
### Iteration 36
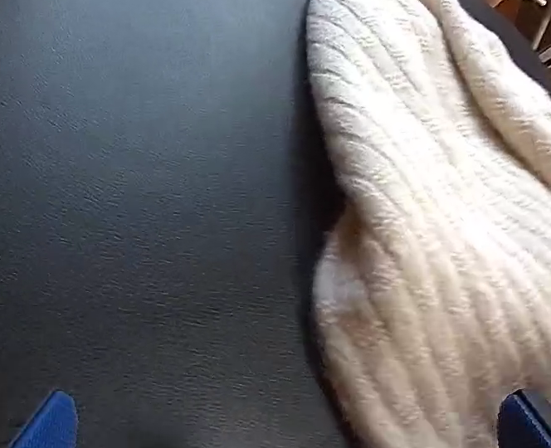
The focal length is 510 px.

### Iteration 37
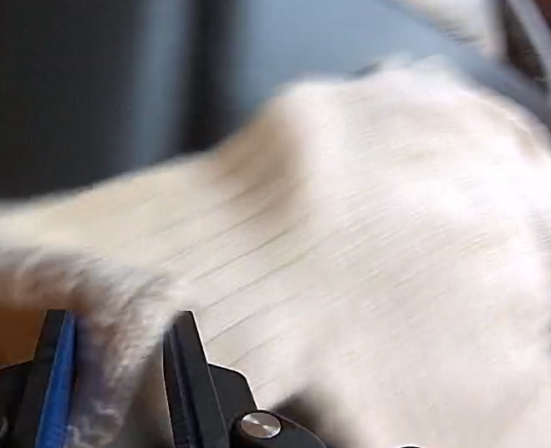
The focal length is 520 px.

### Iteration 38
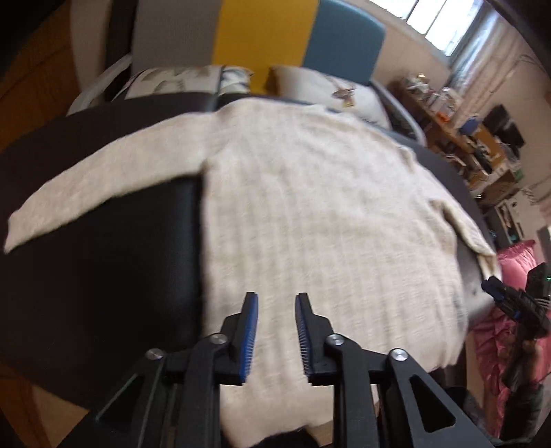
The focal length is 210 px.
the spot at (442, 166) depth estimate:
47.4 cm.
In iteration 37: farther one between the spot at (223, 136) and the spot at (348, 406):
The spot at (223, 136).
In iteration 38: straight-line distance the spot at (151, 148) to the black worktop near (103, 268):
17.0 cm.
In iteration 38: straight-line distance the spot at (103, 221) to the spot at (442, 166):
80.1 cm.
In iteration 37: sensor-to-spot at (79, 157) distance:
27.3 cm.
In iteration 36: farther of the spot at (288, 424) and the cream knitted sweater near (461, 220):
The cream knitted sweater near (461, 220).
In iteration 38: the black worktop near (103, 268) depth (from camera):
15.8 cm.
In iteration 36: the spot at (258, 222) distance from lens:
25.8 cm.
